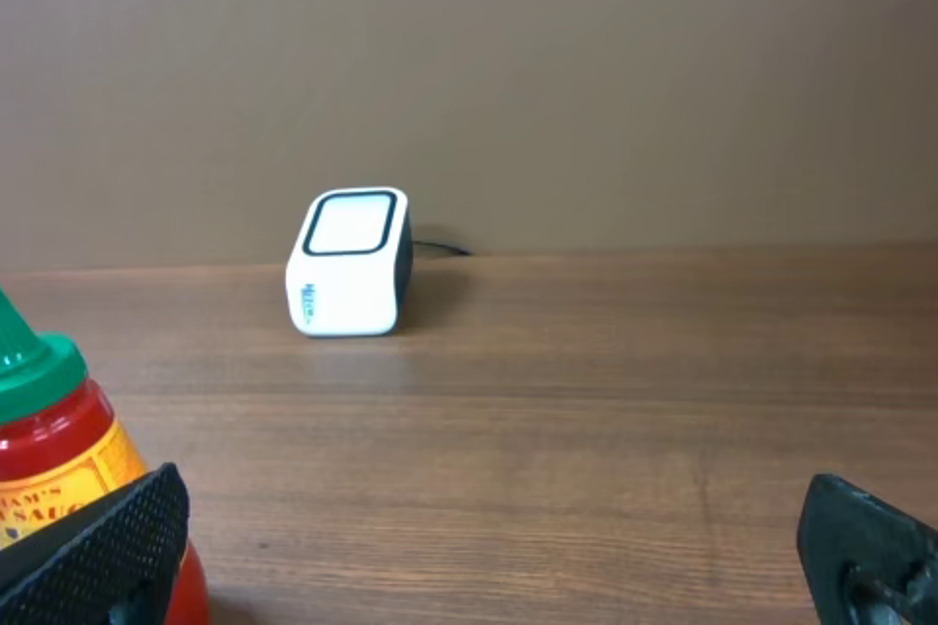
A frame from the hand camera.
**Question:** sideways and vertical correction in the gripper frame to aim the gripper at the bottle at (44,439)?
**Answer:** Go 15.0 centimeters to the left and 6.7 centimeters down.

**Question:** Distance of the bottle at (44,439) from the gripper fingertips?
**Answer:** The bottle at (44,439) is 18.9 centimeters away.

